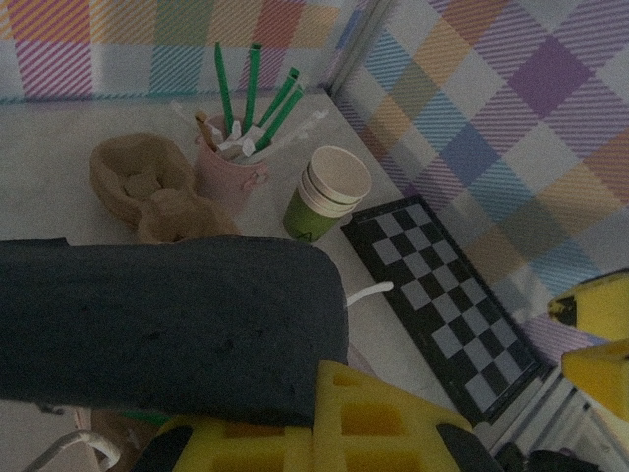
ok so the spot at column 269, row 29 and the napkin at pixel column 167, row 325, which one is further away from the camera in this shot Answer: The spot at column 269, row 29
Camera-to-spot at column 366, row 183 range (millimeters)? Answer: Approx. 511 millimeters
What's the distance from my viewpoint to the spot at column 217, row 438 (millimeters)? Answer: Approx. 60 millimeters
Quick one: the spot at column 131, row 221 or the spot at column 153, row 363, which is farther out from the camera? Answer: The spot at column 131, row 221
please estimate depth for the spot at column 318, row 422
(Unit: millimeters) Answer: Approx. 64 millimeters
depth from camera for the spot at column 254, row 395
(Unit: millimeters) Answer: Approx. 66 millimeters
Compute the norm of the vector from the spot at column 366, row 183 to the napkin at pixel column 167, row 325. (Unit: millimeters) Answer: Approx. 460 millimeters
